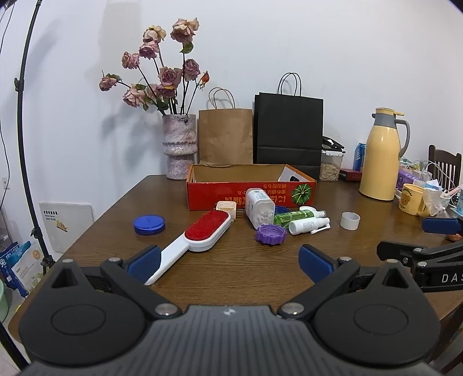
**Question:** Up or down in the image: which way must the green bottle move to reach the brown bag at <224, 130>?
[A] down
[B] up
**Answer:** [B] up

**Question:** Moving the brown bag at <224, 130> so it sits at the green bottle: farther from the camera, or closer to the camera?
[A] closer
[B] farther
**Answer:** [A] closer

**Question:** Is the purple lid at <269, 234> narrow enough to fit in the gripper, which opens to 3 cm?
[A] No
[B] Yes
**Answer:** [A] No

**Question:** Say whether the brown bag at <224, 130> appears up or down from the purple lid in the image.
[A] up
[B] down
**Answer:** [A] up

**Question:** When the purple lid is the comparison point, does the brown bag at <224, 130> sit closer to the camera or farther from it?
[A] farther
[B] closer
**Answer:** [A] farther

